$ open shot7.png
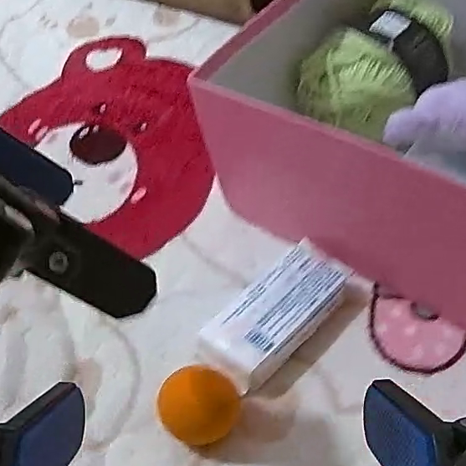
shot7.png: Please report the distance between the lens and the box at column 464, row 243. 0.267m
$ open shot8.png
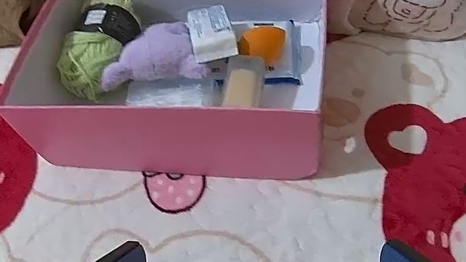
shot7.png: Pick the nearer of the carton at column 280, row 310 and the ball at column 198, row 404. the ball
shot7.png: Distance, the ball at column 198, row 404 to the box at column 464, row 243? 0.141m
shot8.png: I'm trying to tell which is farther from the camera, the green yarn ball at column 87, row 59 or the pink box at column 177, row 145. the green yarn ball
